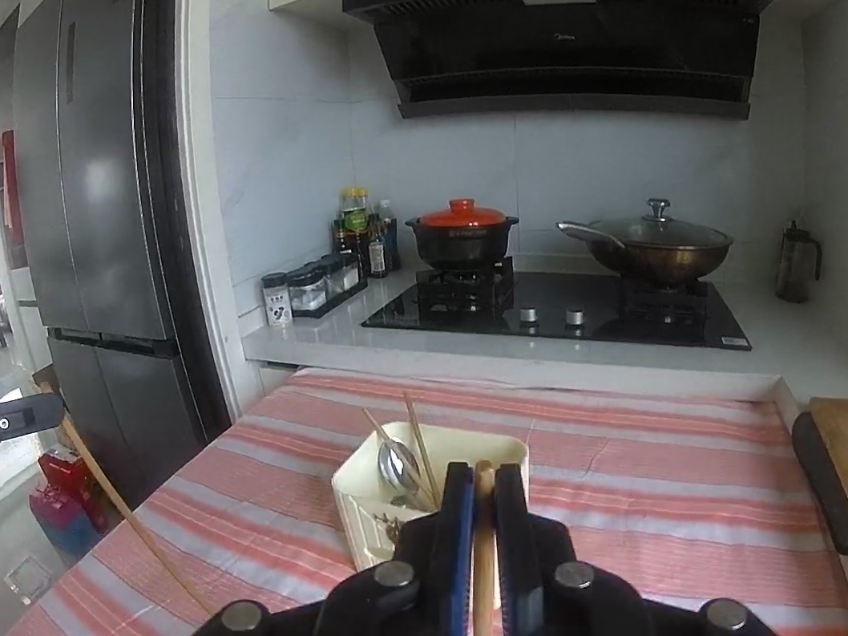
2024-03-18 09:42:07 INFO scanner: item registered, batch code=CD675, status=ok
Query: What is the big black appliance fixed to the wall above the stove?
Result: A range hood
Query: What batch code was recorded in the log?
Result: The batch code recorded was CD675.
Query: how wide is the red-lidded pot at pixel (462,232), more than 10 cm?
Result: yes
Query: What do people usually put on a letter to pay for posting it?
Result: A postage stamp
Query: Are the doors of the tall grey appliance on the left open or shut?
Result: Its doors are shut.
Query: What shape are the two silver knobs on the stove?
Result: The knobs are round.
